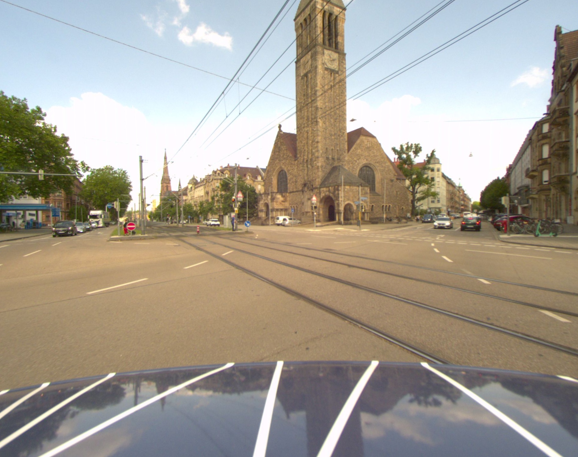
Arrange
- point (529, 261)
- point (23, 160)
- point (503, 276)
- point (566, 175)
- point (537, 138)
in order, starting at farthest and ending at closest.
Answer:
1. point (537, 138)
2. point (23, 160)
3. point (566, 175)
4. point (529, 261)
5. point (503, 276)

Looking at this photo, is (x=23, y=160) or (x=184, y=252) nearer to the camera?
(x=184, y=252)

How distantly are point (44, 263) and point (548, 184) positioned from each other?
181 feet

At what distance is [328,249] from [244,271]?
7.70 m

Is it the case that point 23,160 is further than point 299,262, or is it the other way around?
point 23,160

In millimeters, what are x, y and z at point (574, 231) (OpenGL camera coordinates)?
(25638, -201, -26117)

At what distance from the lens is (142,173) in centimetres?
2581

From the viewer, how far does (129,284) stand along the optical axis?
721cm

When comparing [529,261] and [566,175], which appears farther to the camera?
[566,175]

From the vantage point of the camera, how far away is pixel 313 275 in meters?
8.52

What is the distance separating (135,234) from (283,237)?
15.2 metres

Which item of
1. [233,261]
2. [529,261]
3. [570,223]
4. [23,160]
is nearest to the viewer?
[233,261]

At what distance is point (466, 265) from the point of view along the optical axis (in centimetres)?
1045

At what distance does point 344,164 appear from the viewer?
53.6m

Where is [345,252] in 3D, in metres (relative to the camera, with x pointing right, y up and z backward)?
(2.80, -1.17, -14.16)

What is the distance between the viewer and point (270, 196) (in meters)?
59.3

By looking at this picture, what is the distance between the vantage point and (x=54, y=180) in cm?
4237

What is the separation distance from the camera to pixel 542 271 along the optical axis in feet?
30.8

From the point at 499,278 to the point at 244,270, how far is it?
739 centimetres

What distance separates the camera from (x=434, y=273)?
29.3 ft

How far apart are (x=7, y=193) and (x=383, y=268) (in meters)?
45.3

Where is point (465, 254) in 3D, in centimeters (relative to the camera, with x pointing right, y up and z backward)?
(847, -124, -1386)

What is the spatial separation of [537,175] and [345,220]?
31.2 meters
